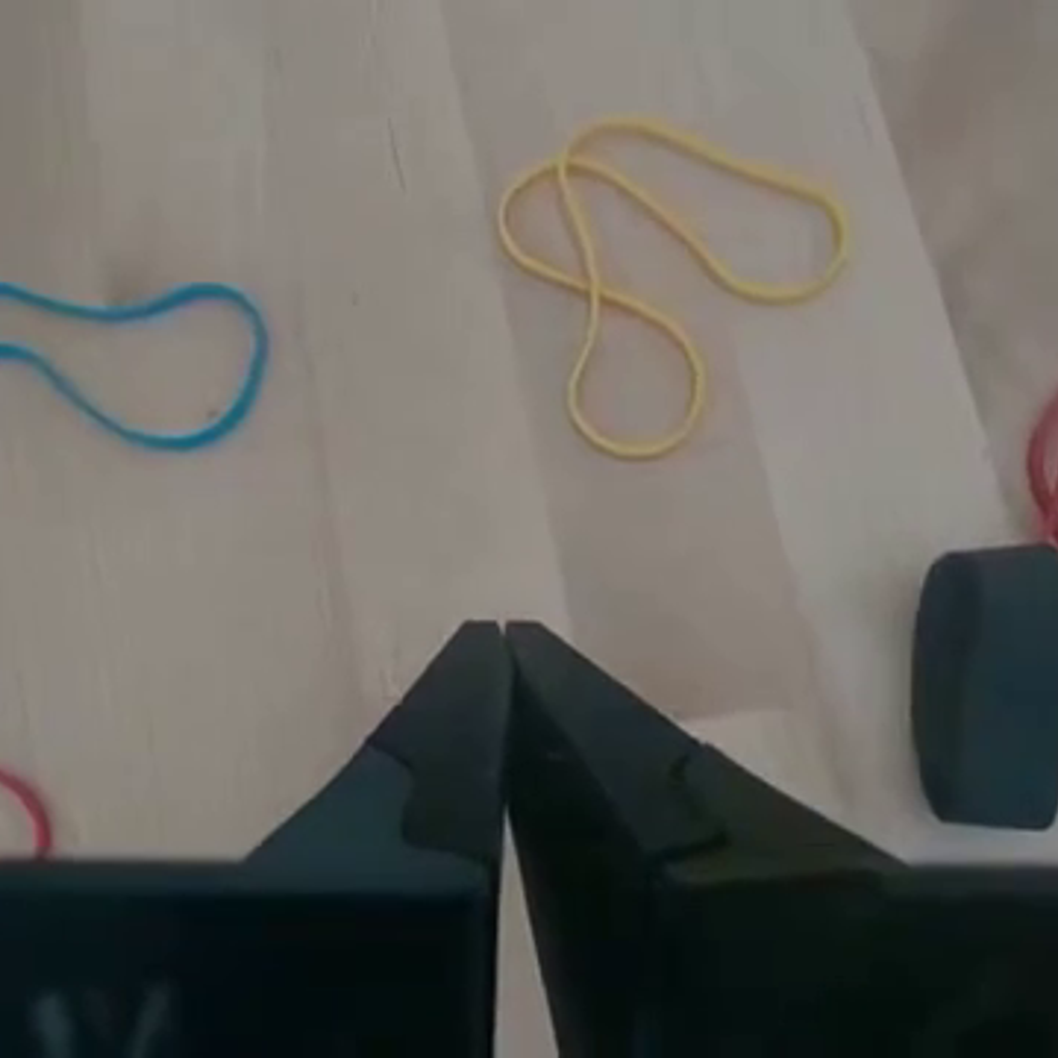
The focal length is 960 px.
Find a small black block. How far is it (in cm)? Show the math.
Position in the image: (1000, 606)
Opposite edges: (997, 551), (997, 827)
Span in pixels = 827 − 551 = 276 px
True span ≈ 5.0 cm
Depth = focal length × true span ÷ span in pixels = 960 × 5.0 ÷ 276 = 17.4 cm
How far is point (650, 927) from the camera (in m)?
0.061
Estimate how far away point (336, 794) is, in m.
0.068
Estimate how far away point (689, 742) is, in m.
0.078
